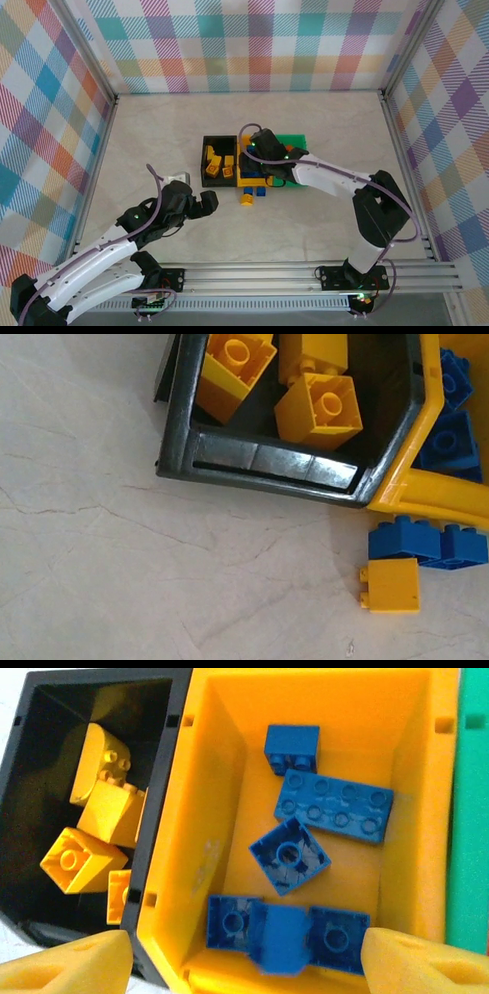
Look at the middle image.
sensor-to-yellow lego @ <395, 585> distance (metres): 0.242
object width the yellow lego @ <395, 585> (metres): 0.030
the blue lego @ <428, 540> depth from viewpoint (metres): 0.250
